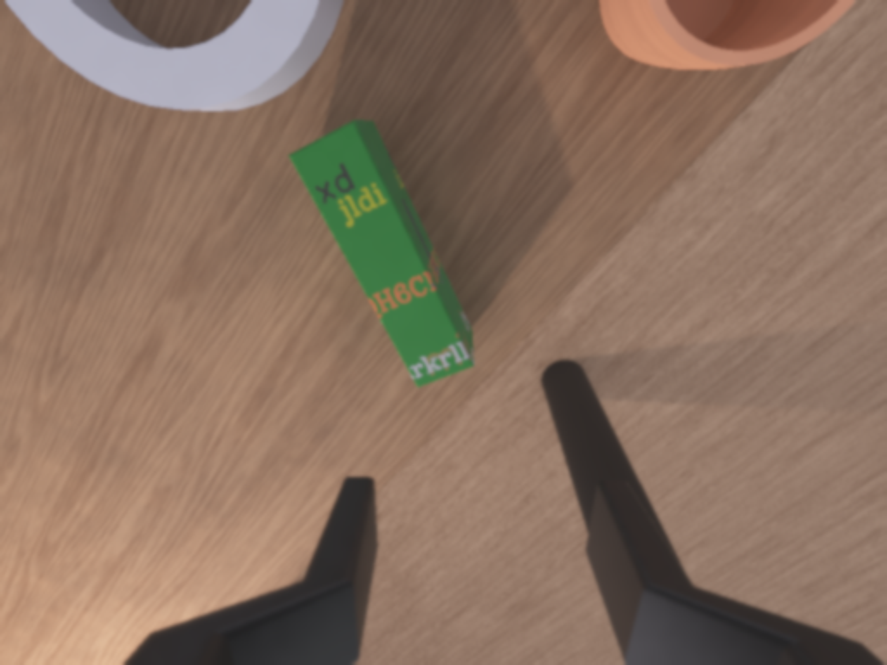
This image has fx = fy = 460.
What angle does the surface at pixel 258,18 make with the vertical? Around 90 degrees.
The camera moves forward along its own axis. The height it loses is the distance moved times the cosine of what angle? Around 25 degrees.
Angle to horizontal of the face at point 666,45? Around 88 degrees.
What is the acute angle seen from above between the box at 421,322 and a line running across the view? Around 65 degrees.
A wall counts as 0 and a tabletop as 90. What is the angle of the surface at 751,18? Around 8 degrees.
